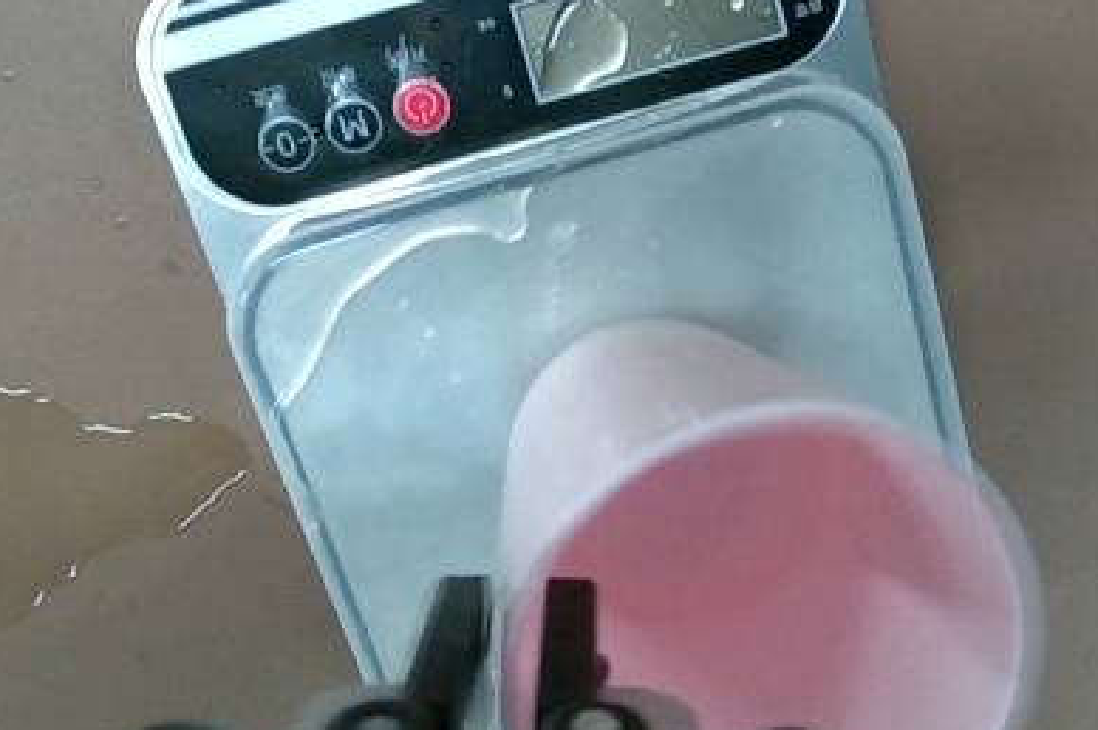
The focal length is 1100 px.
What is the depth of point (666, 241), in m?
0.225
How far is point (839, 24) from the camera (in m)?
0.226
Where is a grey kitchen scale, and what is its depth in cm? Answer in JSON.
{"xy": [502, 120], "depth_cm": 22.5}
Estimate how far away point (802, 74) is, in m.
0.227
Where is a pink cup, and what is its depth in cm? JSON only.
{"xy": [796, 567], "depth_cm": 21.4}
